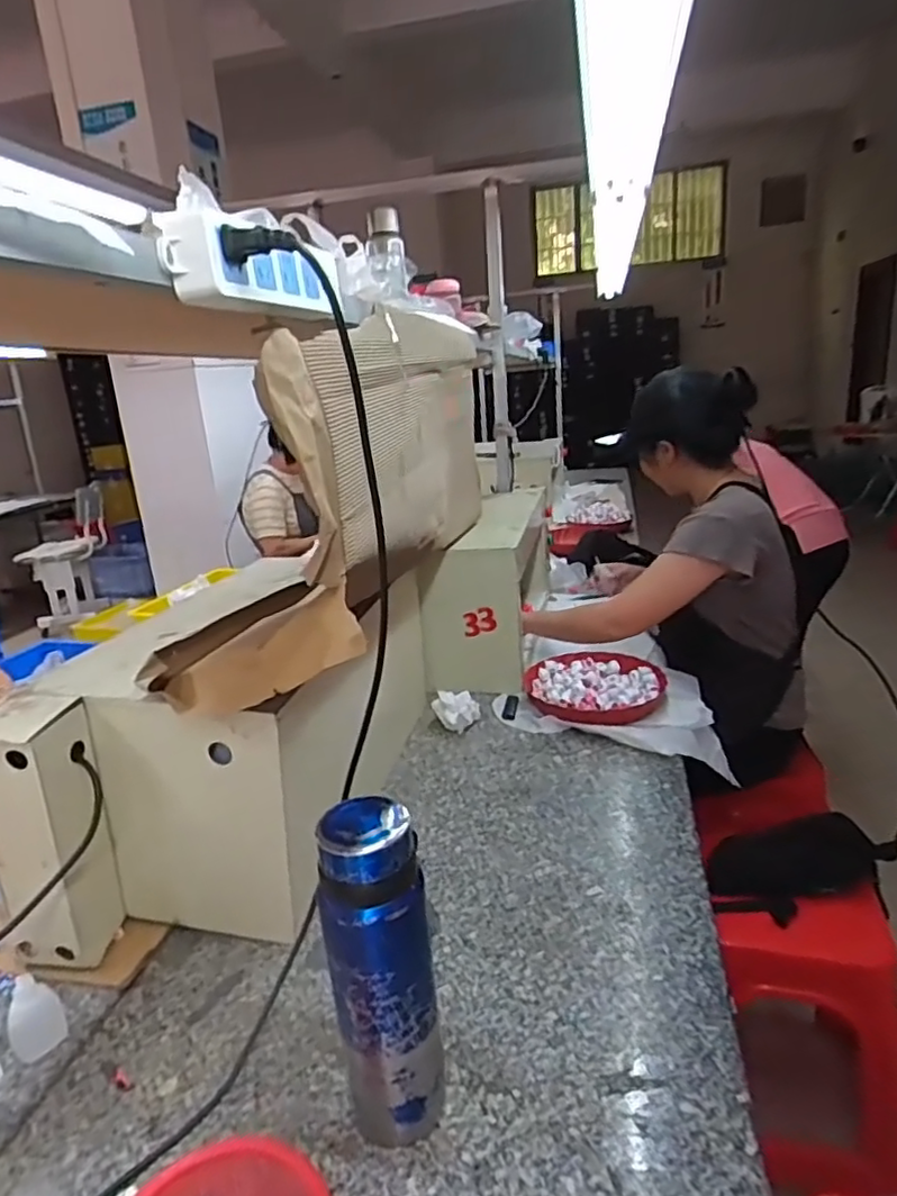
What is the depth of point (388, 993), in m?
0.50
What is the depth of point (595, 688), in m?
1.20
